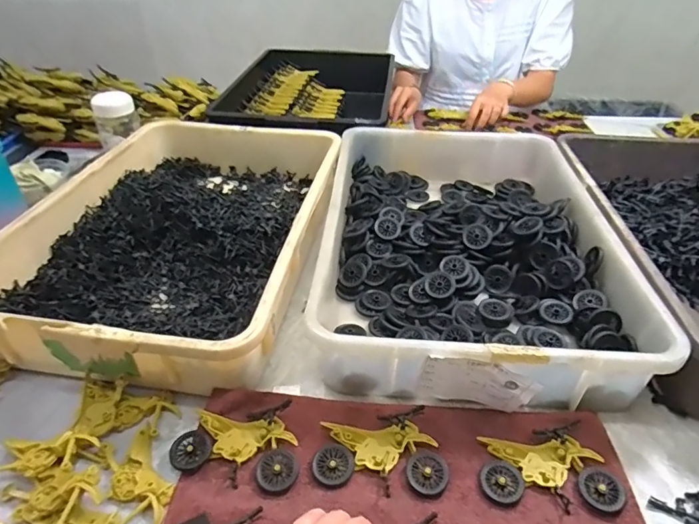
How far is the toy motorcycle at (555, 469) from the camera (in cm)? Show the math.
Edges: (477, 438), (625, 503)
Actual size ≈ 14.6 cm
Apparent size = √((625 − 477)² + (503 − 438)²) = 162 px
Focal length ≈ 470 px
Distance = focal length × actual size ÷ apparent size = 470 × 14.6 ÷ 162 = 42.4 cm
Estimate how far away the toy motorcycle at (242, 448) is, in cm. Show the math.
Edges: (207, 457), (298, 443)
Actual size ≈ 8.4 cm
Apparent size = √((298 − 207)² + (457 − 443)²) = 92 px
Distance = focal length × actual size ÷ apparent size = 470 × 8.4 ÷ 92 = 42.9 cm
